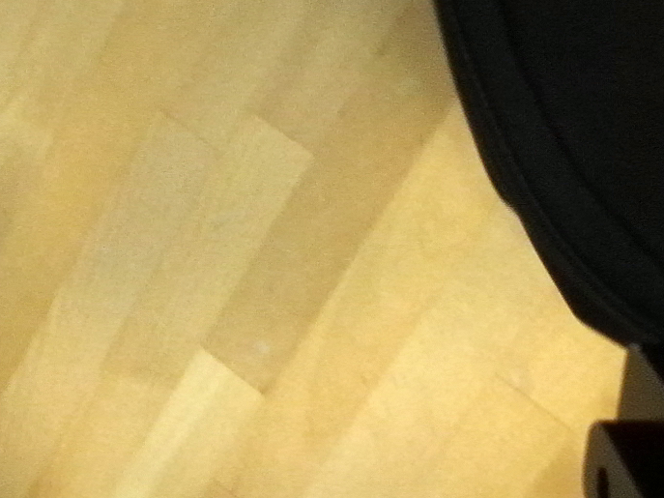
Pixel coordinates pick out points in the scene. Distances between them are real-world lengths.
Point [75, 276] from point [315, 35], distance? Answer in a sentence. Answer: That's roughly 11.8 cm.
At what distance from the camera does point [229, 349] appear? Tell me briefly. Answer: 33.7 cm or so.
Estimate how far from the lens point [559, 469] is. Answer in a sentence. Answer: Point [559, 469] sits about 30.3 cm away.
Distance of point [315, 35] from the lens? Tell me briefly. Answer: About 32.5 cm.
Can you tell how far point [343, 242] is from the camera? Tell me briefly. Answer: 32.4 cm or so.
